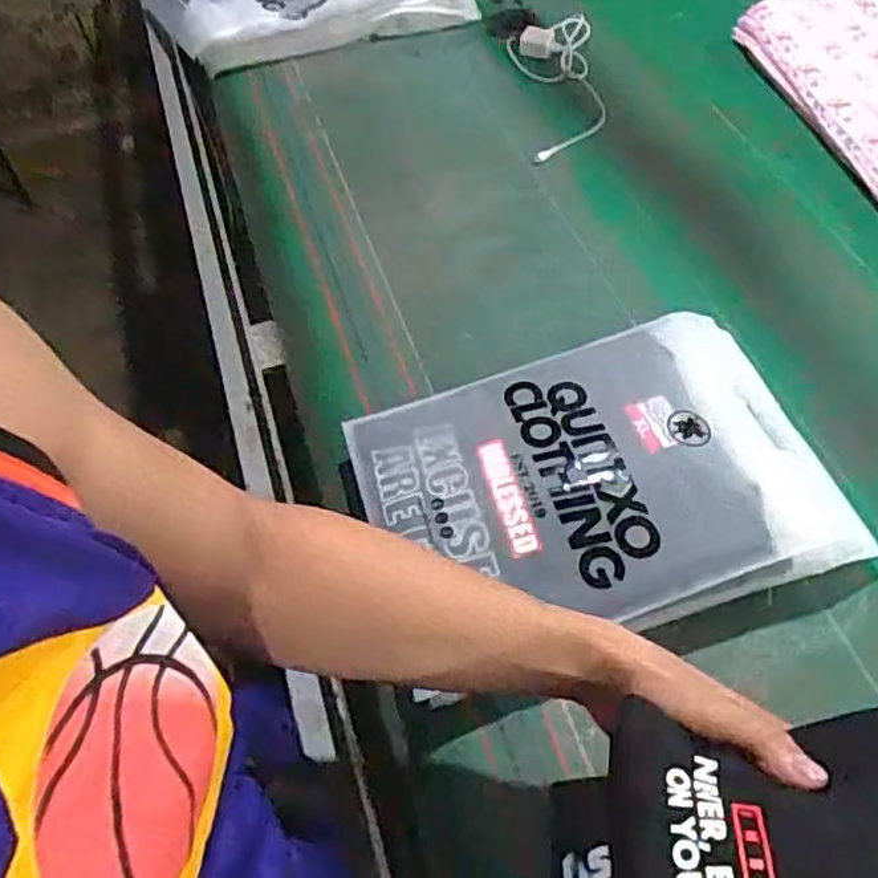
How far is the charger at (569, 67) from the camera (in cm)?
102.2
